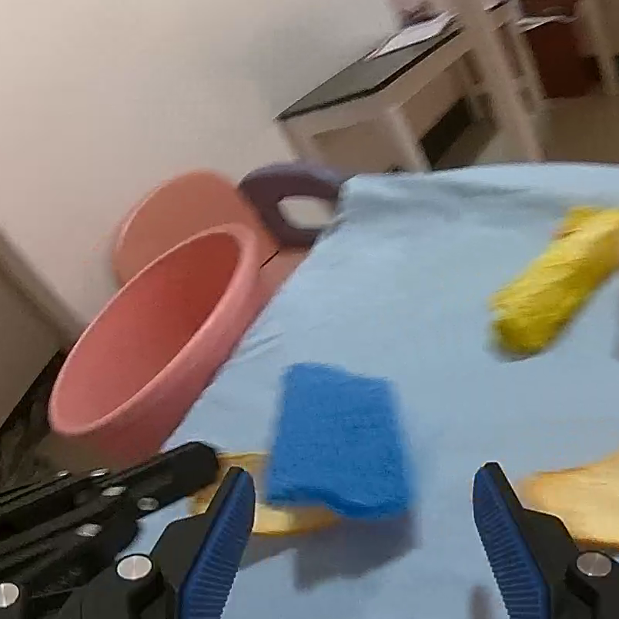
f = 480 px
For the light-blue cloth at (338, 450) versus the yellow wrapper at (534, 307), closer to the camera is the light-blue cloth.
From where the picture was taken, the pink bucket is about 0.455 m away.
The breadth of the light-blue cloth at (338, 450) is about 0.048 m.
